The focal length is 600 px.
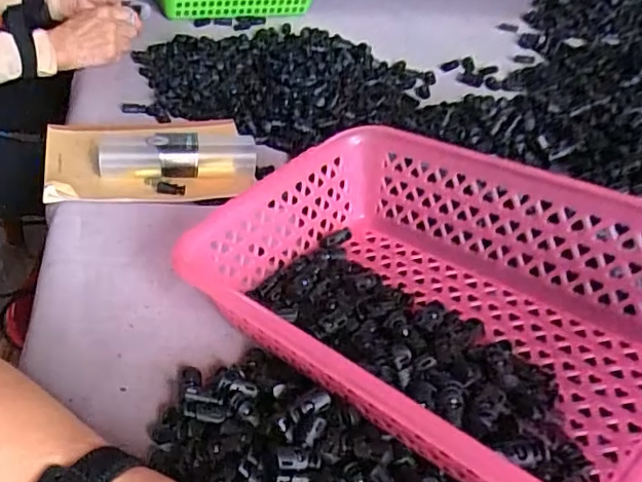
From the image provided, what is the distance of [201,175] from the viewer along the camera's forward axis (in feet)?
1.939

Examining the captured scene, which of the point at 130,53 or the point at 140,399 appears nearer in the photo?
the point at 140,399

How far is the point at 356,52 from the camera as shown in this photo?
850mm

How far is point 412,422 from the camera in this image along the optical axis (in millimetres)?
293

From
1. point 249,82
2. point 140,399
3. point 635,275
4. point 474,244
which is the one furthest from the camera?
point 249,82

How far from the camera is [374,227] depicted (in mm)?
530

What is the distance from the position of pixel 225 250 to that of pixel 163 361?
92 millimetres

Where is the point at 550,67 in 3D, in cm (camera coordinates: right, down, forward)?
(30.4, -24.2, 97.2)

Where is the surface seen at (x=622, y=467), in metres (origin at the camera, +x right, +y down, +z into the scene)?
(0.152, 0.121, 0.356)

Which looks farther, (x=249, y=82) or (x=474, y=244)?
(x=249, y=82)

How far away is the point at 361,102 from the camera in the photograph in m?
0.773

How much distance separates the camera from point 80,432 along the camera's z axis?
28.0 cm

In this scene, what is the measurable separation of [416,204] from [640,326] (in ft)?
0.546

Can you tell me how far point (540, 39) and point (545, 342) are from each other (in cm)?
79.6

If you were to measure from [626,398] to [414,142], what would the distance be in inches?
8.66

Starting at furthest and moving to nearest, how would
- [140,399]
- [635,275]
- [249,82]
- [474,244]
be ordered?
[249,82], [474,244], [635,275], [140,399]

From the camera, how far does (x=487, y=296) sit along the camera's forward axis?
45.9 centimetres

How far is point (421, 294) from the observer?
0.463 meters

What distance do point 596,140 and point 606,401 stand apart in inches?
11.34

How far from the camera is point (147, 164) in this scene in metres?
0.574

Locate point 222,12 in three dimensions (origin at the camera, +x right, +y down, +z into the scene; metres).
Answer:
(-0.170, -0.368, 0.984)

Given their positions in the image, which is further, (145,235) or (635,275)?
(145,235)

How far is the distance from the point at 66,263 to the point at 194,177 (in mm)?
177
